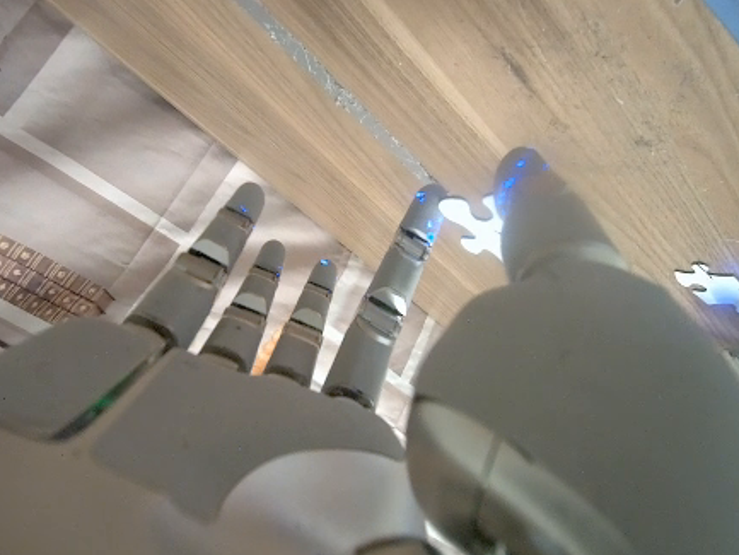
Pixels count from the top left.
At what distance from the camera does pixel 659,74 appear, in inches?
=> 7.3 in
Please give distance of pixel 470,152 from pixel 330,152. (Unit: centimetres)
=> 14.6 cm
